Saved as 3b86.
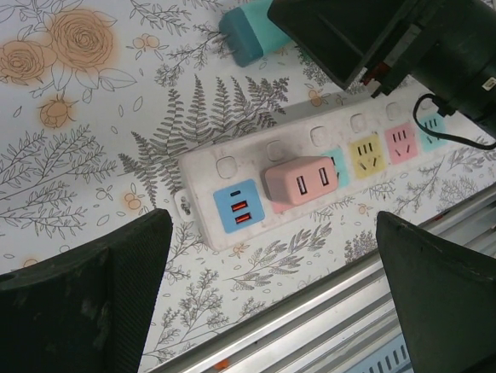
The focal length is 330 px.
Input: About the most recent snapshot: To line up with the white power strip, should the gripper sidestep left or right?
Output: right
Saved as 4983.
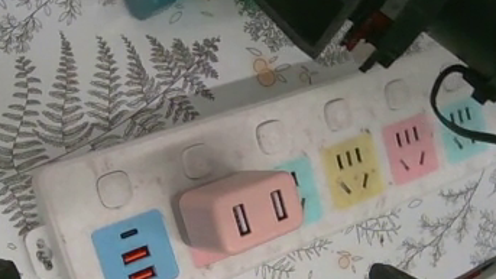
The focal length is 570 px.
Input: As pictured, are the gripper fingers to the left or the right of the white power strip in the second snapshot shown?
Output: left
